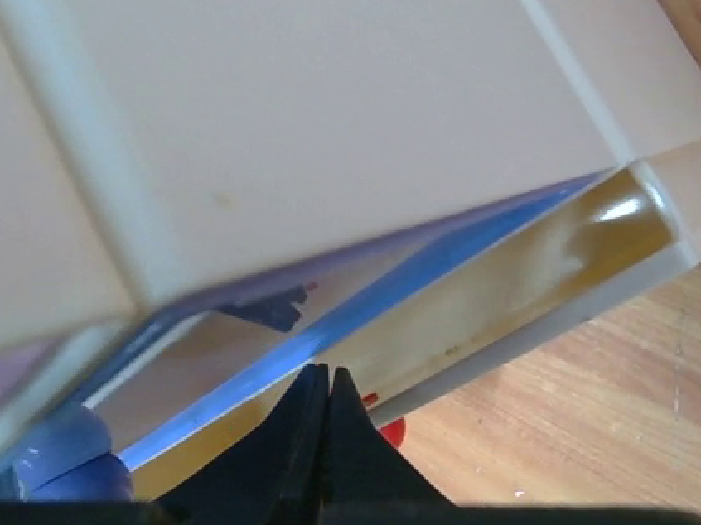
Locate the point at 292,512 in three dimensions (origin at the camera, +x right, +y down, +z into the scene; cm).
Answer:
(-0.6, 2.6, 7.4)

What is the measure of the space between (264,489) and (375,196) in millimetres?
36

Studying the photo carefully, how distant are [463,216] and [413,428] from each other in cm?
17.0

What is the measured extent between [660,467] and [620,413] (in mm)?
17

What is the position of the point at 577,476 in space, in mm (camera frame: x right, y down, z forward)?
(66, 62, 205)

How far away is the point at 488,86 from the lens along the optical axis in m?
0.094

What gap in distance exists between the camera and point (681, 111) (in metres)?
0.135

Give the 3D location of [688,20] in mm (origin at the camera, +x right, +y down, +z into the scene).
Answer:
(78, -56, 165)

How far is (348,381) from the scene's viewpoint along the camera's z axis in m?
0.130

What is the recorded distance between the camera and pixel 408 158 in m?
0.079

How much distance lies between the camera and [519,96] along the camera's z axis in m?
0.097

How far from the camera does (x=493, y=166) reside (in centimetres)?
8.7

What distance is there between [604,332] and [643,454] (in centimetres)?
3.5

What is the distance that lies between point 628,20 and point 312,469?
0.109 metres

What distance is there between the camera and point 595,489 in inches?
7.95

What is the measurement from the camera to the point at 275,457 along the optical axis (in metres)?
0.092

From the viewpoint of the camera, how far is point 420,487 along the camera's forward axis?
3.27 inches
